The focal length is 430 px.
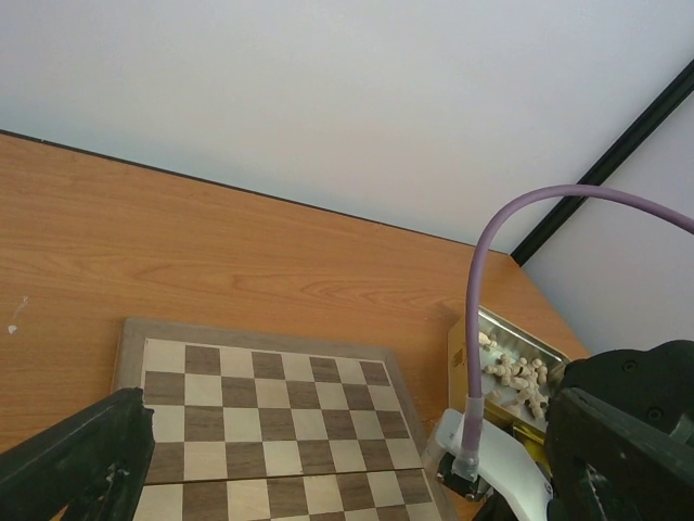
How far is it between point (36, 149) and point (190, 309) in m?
0.287

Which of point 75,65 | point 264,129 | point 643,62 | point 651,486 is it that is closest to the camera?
point 651,486

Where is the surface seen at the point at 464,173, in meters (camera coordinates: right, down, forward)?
(0.232, -0.169, 0.810)

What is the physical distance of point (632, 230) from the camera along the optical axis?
2.762 feet

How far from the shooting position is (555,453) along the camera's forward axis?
0.302ft

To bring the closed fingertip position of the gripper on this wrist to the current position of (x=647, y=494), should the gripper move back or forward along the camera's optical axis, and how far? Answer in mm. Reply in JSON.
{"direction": "back", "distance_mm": 30}

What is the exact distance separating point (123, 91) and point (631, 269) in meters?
0.933

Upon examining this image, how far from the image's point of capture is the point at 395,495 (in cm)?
36.3

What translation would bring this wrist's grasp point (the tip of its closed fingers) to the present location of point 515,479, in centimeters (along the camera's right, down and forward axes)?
(9.8, 9.1, 14.8)

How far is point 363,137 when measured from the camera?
692 mm

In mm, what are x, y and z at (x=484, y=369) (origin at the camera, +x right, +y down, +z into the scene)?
(199, 152, 598)

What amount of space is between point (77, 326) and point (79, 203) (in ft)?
0.572

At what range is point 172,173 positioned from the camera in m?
0.634

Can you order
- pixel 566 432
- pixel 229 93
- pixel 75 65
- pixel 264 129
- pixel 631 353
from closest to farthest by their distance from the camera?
pixel 566 432 → pixel 631 353 → pixel 75 65 → pixel 229 93 → pixel 264 129

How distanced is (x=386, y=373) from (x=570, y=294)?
646 millimetres

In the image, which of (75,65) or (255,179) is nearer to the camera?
(75,65)

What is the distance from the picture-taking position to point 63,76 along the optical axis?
508 millimetres

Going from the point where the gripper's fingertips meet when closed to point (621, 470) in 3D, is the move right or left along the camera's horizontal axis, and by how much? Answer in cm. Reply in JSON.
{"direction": "right", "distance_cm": 4.6}

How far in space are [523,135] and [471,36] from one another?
241 millimetres

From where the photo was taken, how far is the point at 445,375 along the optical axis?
1.827 feet

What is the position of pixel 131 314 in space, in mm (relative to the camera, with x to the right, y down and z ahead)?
(-201, 50, 401)

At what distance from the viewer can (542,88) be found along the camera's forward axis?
726 millimetres

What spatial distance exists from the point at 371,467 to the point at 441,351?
253 mm

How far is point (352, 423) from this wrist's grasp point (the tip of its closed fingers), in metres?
0.325

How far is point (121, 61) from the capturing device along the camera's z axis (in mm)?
515

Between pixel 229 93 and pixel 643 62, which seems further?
pixel 643 62

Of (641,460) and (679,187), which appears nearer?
(641,460)
